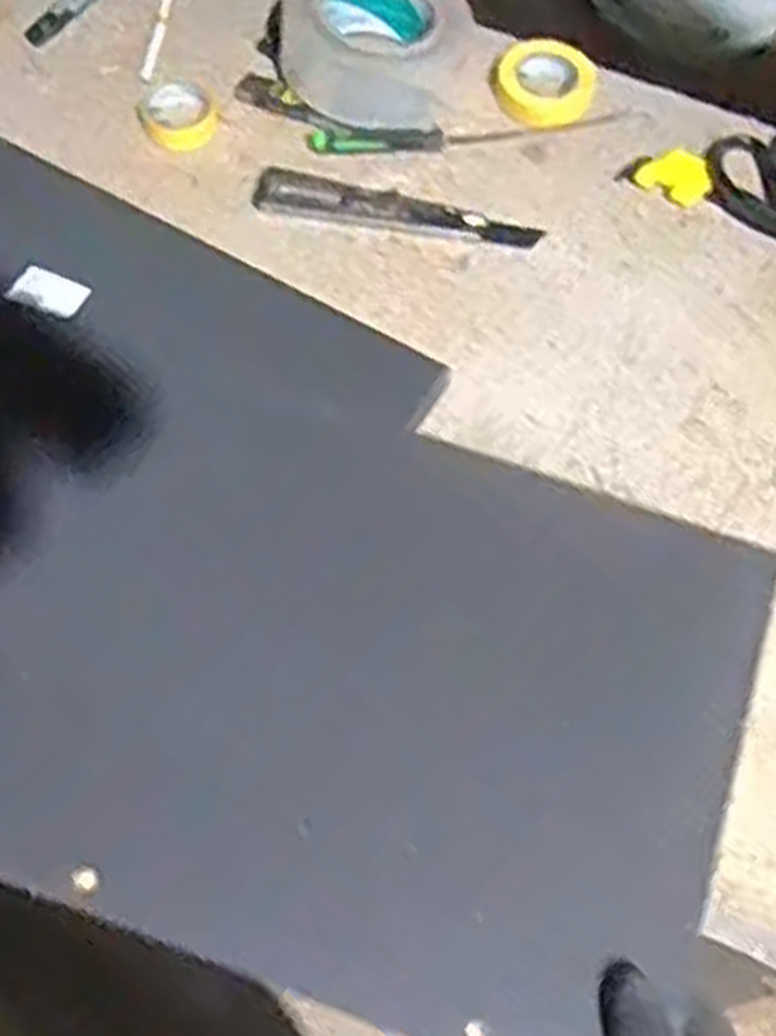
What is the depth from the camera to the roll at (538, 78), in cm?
77.9
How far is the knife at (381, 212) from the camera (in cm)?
74.0
